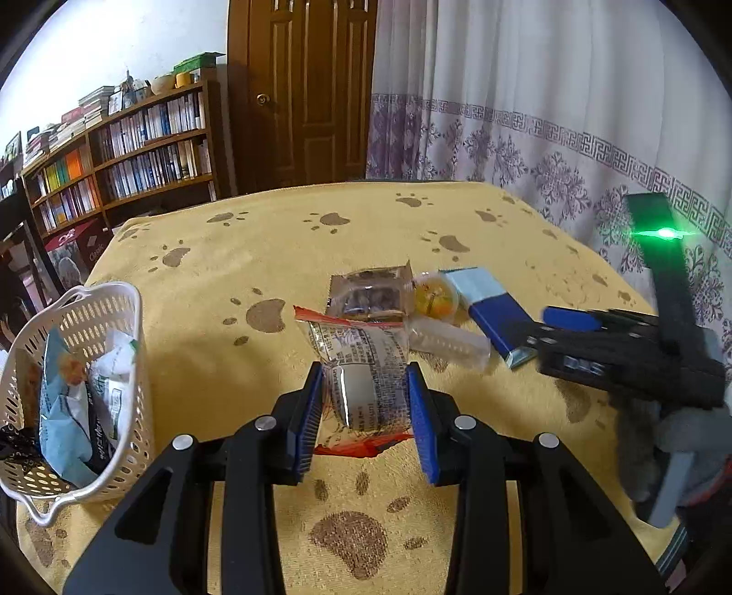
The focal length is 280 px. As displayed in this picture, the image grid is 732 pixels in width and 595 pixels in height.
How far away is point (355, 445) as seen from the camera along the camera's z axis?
105mm

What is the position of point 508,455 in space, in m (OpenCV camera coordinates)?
(0.041, 0.043, 0.062)

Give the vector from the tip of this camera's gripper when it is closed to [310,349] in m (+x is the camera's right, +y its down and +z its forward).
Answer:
(-0.041, 0.005, 0.088)

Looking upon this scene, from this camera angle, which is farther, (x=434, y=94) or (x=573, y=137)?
(x=434, y=94)

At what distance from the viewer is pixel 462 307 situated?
0.861 ft

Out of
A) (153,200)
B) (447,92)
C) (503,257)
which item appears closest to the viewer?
(503,257)

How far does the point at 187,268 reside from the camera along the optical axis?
281mm

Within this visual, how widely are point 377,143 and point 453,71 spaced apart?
605mm

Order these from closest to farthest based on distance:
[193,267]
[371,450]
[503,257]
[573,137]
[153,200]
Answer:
[371,450]
[193,267]
[503,257]
[573,137]
[153,200]

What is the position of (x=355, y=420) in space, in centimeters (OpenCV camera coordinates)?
(-0.3, 4.8, 10.5)

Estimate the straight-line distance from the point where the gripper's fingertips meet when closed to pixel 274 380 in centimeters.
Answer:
9.4

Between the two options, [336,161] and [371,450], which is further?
[336,161]

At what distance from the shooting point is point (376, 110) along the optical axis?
1172 millimetres

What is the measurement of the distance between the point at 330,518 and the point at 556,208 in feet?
2.432

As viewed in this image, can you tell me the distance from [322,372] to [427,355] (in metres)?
0.131

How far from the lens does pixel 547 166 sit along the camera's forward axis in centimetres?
54.3

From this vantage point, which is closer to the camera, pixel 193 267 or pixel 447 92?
pixel 193 267

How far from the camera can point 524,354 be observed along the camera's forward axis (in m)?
0.206

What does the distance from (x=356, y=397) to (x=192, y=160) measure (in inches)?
62.40

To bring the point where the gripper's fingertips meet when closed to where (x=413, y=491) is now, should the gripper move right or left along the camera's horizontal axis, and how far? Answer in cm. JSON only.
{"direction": "right", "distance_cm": 3.1}

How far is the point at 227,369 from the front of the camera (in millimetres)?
196

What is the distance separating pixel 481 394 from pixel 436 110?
1.055 m

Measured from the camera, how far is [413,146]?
1.163 m

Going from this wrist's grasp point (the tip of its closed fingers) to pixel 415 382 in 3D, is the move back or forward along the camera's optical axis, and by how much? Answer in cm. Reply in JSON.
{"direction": "back", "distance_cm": 3.0}

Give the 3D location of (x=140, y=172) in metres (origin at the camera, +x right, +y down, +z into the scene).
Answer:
(-1.264, -0.719, 1.096)

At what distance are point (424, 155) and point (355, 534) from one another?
121.2 centimetres

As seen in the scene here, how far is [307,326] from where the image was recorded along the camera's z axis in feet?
0.435
